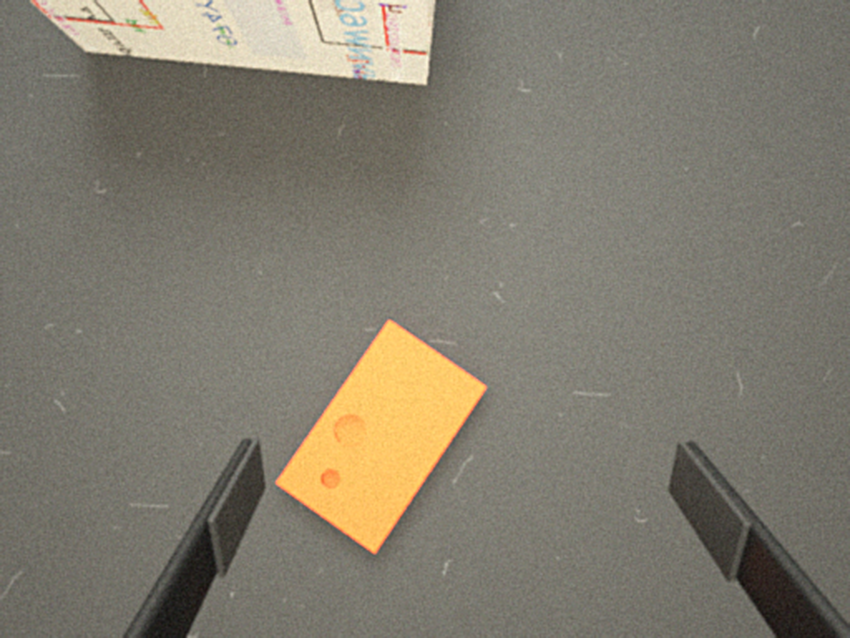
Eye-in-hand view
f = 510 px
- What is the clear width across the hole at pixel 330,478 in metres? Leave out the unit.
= 0.010
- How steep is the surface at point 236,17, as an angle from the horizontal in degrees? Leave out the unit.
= 90
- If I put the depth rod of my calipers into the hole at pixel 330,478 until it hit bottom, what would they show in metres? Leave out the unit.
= 0.004
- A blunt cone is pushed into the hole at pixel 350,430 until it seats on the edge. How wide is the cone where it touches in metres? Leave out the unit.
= 0.017
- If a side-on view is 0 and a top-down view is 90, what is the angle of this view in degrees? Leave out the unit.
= 86
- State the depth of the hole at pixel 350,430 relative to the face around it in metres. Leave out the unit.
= 0.003
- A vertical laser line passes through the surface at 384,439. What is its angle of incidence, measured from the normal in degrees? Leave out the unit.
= 0
